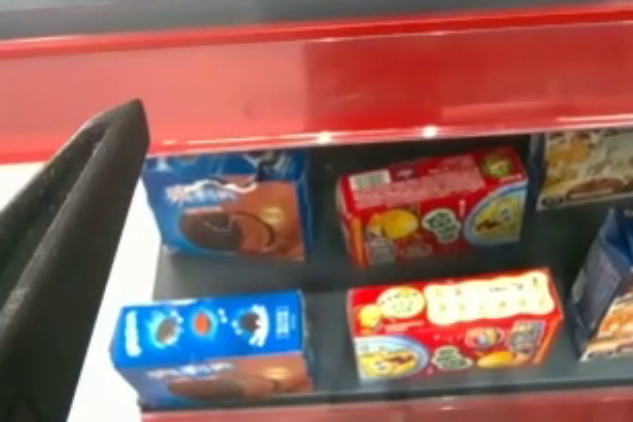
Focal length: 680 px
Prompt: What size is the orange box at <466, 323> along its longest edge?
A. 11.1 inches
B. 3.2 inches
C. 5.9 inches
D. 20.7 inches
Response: C.

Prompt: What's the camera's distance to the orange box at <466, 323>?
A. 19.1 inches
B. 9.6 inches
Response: A.

